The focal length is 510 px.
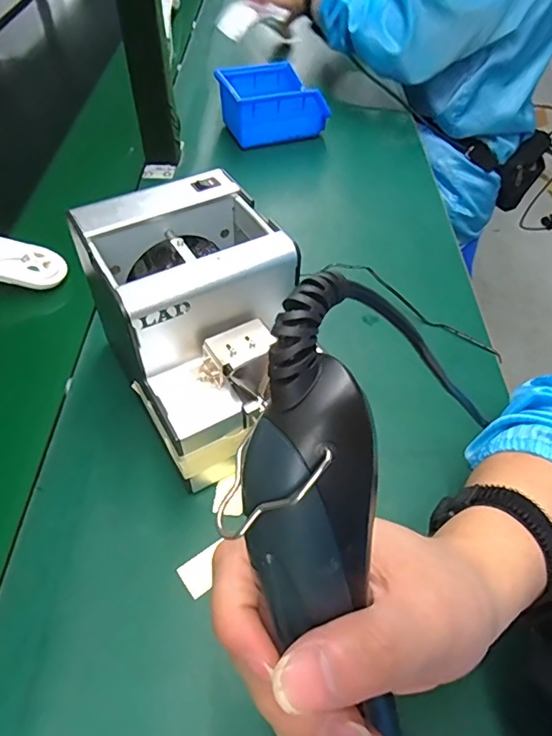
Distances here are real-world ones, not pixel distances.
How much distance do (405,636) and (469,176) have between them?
3.203 feet

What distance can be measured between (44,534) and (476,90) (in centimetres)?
92.8

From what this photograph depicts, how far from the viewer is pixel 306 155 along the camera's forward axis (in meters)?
0.725

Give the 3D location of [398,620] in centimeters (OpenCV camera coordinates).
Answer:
(3.7, 7.7, 15.4)

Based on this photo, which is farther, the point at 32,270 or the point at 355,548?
the point at 32,270

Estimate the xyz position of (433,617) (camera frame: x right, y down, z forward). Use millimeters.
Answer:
(50, 79, 161)

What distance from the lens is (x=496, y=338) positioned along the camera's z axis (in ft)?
4.740

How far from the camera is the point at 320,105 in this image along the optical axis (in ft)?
2.318

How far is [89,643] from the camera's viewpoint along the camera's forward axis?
31.3 centimetres

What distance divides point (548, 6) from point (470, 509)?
89.1cm

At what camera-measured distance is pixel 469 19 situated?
2.459 ft

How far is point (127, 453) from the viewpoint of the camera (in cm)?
39.3

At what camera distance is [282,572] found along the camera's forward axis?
15.1cm

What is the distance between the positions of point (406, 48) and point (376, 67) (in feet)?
0.185

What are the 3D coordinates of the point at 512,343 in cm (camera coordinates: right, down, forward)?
(67.1, -7.0, 144.1)

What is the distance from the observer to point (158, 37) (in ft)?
1.855

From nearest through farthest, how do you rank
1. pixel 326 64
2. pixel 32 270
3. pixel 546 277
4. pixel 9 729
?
1. pixel 9 729
2. pixel 32 270
3. pixel 326 64
4. pixel 546 277

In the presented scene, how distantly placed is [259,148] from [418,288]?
343 millimetres

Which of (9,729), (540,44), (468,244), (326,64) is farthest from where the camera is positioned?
(468,244)

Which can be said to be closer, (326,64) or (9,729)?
(9,729)

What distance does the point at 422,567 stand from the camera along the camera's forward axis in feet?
0.596

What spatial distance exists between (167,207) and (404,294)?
10.27 inches
